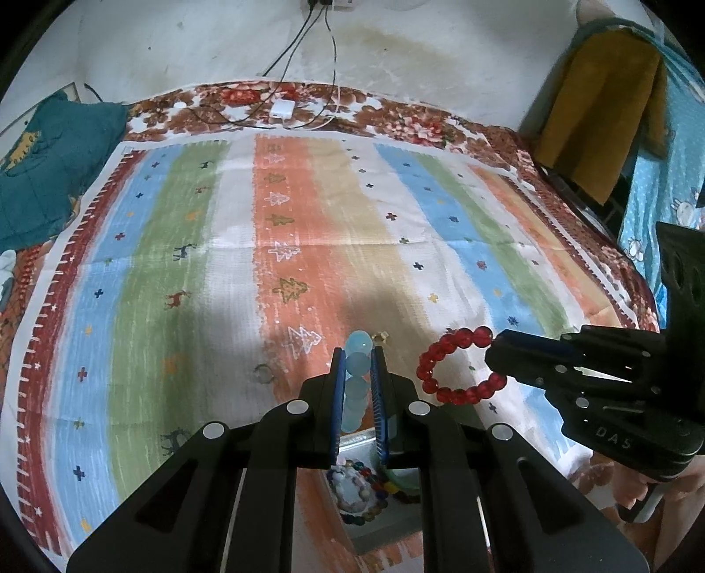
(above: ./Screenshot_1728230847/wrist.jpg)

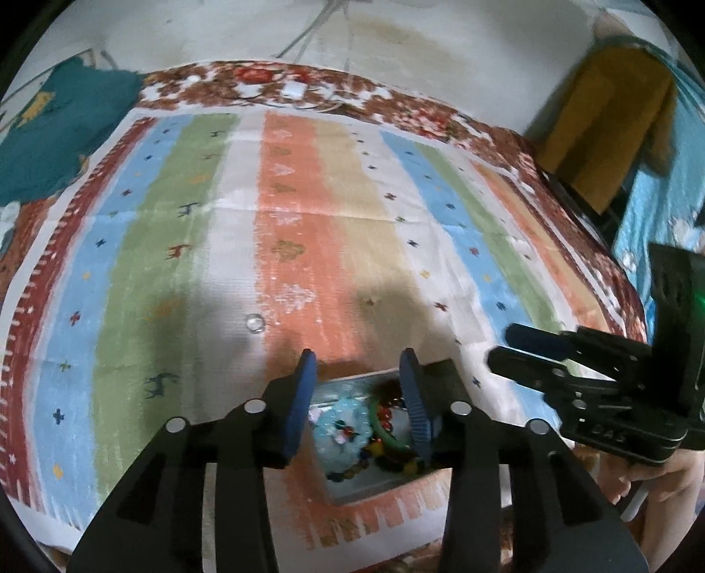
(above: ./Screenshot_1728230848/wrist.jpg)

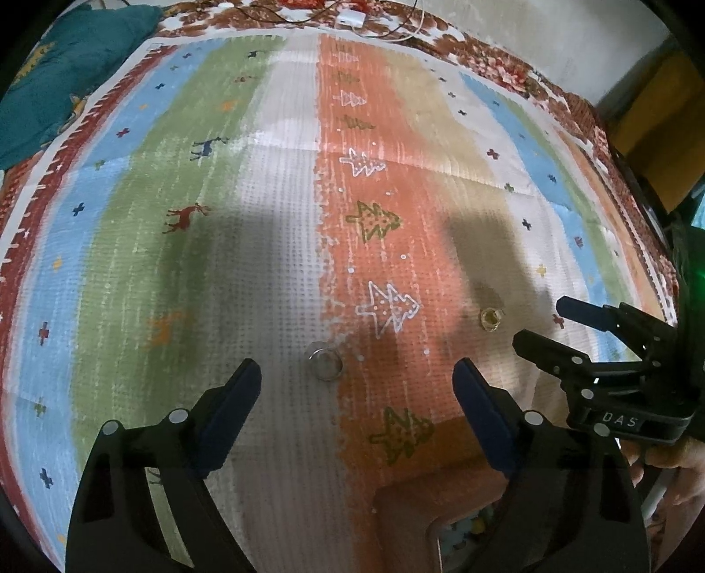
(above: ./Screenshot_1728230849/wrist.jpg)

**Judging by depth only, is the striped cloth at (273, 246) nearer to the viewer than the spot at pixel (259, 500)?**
No.

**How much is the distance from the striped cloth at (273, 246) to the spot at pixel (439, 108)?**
0.339 metres.

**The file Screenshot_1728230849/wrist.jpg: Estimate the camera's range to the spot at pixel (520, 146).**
0.356 metres.

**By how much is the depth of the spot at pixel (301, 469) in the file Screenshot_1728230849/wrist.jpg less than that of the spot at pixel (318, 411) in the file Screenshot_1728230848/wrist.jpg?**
0.096 metres.

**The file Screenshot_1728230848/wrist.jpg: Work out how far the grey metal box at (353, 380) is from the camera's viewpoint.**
0.198 metres.

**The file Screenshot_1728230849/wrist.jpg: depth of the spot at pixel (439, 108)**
0.326 metres.

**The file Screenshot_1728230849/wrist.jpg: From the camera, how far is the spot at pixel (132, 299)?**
0.133 metres.

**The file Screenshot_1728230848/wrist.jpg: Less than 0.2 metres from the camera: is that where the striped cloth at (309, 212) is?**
No.

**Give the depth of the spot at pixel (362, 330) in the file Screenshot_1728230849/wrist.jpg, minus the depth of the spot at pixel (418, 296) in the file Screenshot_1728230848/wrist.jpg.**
-0.189 metres.

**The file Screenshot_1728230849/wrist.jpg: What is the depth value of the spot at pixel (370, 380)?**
0.158 metres.

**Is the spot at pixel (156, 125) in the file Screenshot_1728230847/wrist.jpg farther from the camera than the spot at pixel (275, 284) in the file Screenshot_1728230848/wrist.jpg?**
Yes.

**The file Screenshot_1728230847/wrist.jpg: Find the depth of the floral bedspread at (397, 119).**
0.812 metres.

